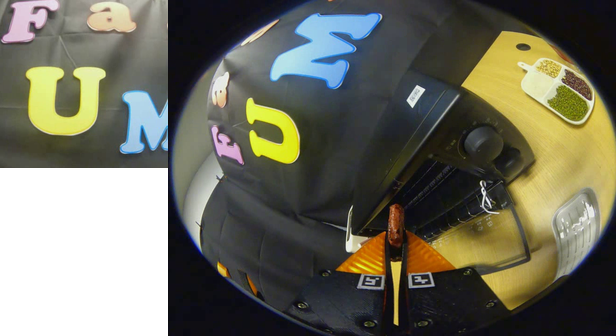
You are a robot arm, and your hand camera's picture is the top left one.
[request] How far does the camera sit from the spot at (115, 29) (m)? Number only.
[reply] 0.839
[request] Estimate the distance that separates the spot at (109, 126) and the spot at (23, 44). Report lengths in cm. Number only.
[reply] 59.8
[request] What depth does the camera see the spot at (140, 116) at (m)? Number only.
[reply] 0.695
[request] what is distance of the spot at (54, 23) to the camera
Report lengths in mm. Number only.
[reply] 840
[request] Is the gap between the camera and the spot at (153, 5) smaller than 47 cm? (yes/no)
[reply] no
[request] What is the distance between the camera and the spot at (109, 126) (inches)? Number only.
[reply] 27.0
